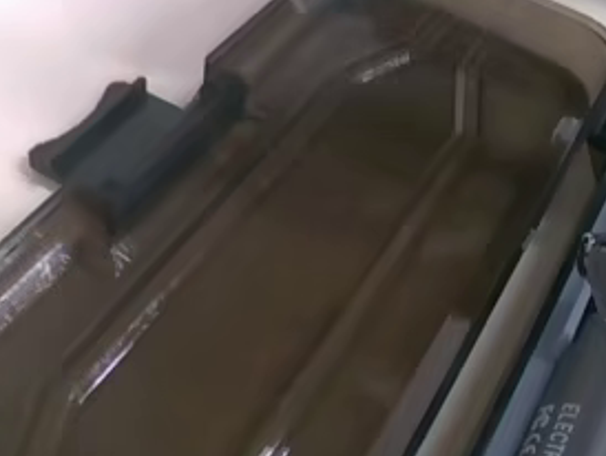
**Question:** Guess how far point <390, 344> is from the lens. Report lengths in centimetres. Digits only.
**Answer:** 17.4

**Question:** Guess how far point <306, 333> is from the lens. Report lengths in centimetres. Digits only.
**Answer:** 17.2

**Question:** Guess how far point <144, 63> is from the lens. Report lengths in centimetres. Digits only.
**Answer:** 21.3

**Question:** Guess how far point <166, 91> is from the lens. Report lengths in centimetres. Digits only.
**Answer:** 20.8

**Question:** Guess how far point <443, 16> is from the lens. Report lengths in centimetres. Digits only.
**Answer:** 23.7

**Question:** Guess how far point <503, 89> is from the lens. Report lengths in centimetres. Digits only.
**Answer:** 22.3

